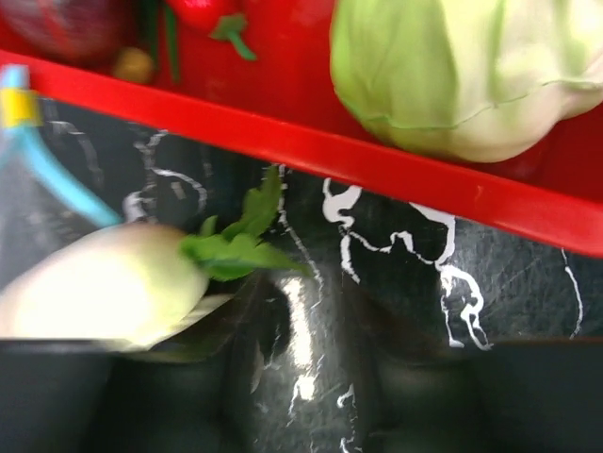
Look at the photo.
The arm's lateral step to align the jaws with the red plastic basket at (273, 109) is 1.5 cm to the left.
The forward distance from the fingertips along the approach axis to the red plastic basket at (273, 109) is 9.3 cm.
